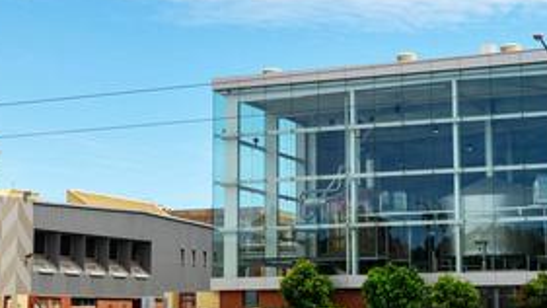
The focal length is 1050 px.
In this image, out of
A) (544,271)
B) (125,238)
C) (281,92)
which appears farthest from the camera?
(125,238)

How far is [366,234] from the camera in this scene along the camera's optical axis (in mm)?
44883

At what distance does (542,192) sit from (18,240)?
78.3 ft

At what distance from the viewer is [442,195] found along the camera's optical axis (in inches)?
1728

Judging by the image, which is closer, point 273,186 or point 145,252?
point 273,186

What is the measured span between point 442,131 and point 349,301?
27.2 ft

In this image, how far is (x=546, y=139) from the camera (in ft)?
139

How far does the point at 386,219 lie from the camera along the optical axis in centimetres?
4481

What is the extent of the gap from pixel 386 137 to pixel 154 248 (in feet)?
63.4

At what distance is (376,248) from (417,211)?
93.0 inches

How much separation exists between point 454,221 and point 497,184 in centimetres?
237

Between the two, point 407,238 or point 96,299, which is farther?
point 96,299

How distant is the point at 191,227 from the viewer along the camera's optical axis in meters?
64.8

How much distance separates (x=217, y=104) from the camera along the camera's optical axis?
49.0 meters

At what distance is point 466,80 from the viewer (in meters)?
44.5

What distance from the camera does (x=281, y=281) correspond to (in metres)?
44.3

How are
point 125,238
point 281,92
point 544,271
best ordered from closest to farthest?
point 544,271 < point 281,92 < point 125,238

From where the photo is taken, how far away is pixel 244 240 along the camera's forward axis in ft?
155

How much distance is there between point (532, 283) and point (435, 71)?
10762 millimetres

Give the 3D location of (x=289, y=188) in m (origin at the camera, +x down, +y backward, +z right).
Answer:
(1.52, -47.04, 0.71)

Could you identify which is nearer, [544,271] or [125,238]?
[544,271]

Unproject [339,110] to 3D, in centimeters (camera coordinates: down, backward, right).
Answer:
(-196, -4685, 296)

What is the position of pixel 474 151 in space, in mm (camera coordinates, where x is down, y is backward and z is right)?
(-133, -43824, 8486)
